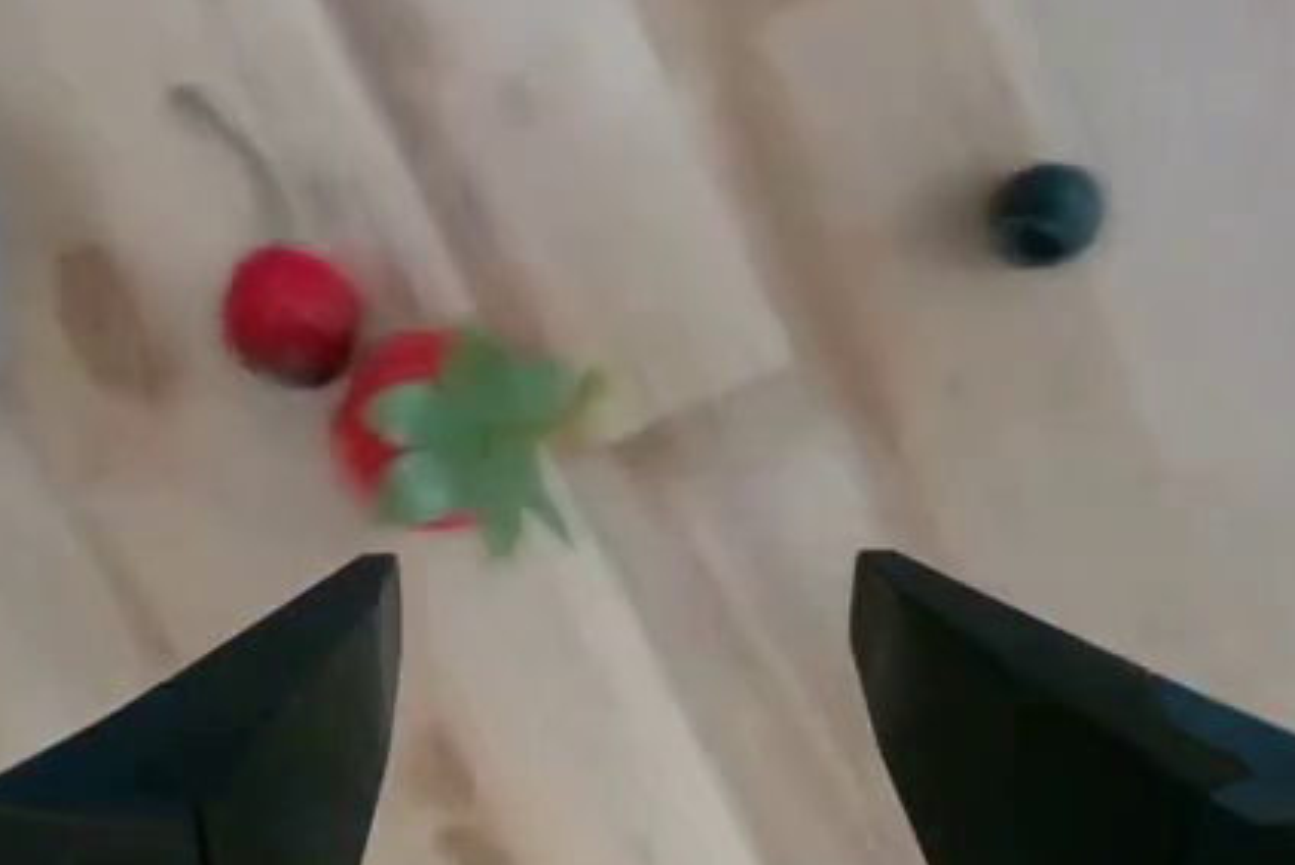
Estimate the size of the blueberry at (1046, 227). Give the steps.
Real size ≈ 1.5 cm
Endpoints: (1046, 163), (1046, 267)
Size in the image = 267 - 163 = 104 px
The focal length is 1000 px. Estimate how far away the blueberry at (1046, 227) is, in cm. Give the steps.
Depth = focal length * real size / size in the image = 1000 * 1.5 / 104 = 14.4 cm
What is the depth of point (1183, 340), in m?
0.147
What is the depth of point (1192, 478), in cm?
15.2
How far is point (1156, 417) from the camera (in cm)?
15.1
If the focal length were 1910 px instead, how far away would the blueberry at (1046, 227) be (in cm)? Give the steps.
Depth = focal length * real size / size in the image = 1910 * 1.5 / 104 = 27.5 cm
